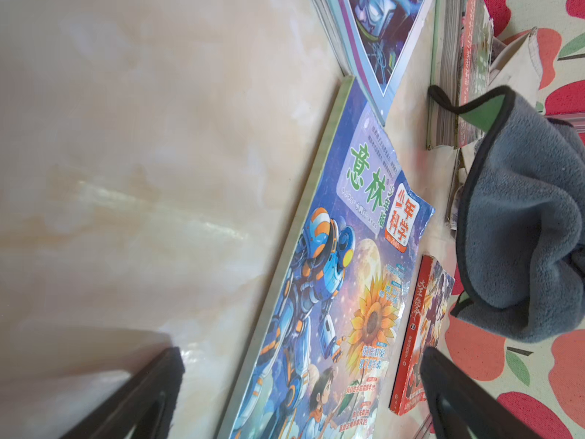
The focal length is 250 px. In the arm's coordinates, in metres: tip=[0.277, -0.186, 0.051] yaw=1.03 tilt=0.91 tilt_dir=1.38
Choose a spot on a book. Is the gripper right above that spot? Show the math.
Book: pixel (434, 282)
Where the gripper would land: (239, 318)
Error right in the picture ≈ 0.337 m
Error up in the picture ≈ -0.096 m, after correcting for the viewing angle (in raw pixels, the point is above the landing spot)
Picture right, in the arm's axes = (cos(yaw), sin(yaw)) = (cos(1.03), sin(1.03)) = (0.515, 0.857)
Picture up, in the arm's axes = (-sin(yaw), cos(yaw)) = (-0.857, 0.515)
Move = error right × picture right + error up × picture up = 0.337 × (0.515, 0.857) + (-0.096) × (-0.857, 0.515) = (0.256, 0.239) m
Goal = tip + move = (0.277, -0.186) + (0.256, 0.239) = (0.533, 0.053) m
Distance to move = √(0.256² + 0.239²) = 0.350 m
Lined up (within 0.02 m)? 0.350 ≥ 0.02, so no
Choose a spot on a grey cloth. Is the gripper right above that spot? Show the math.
Grey cloth: pixel (535, 206)
Where the gripper would land: (239, 318)
Error right in the picture ≈ 0.218 m
Error up in the picture ≈ 0.034 m
Picture right, in the arm's axes = (cos(yaw), sin(yaw)) = (cos(1.03), sin(1.03)) = (0.515, 0.857)
Picture up, in the arm's axes = (-sin(yaw), cos(yaw)) = (-0.857, 0.515)
Move = error right × picture right + error up × picture up = 0.218 × (0.515, 0.857) + 0.034 × (-0.857, 0.515) = (0.083, 0.204) m
Goal = tip + move = (0.277, -0.186) + (0.083, 0.204) = (0.360, 0.018) m
Distance to move = √(0.083² + 0.204²) = 0.220 m
Lined up (within 0.02 m)? 0.220 ≥ 0.02, so no
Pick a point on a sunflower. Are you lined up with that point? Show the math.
Sunflower: pixel (375, 316)
Where the gripper would land: (239, 318)
Error right in the picture ≈ 0.137 m
Error up in the picture ≈ -0.059 m
Picture right, in the arm's axes = (cos(yaw), sin(yaw)) = (cos(1.03), sin(1.03)) = (0.515, 0.857)
Picture up, in the arm's axes = (-sin(yaw), cos(yaw)) = (-0.857, 0.515)
Move = error right × picture right + error up × picture up = 0.137 × (0.515, 0.857) + (-0.059) × (-0.857, 0.515) = (0.121, 0.087) m
Goal = tip + move = (0.277, -0.186) + (0.121, 0.087) = (0.398, -0.099) m
Distance to move = √(0.121² + 0.087²) = 0.149 m
Lined up (within 0.02 m)? 0.149 ≥ 0.02, so no
